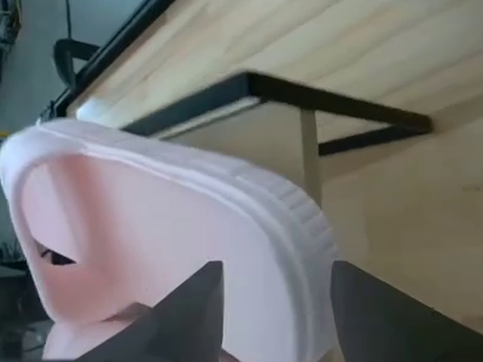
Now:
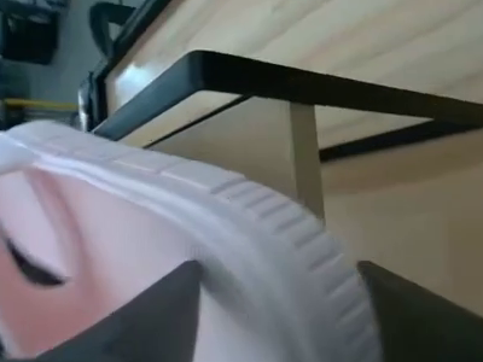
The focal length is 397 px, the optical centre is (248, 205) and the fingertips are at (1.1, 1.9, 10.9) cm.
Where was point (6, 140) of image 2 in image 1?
[47, 132]
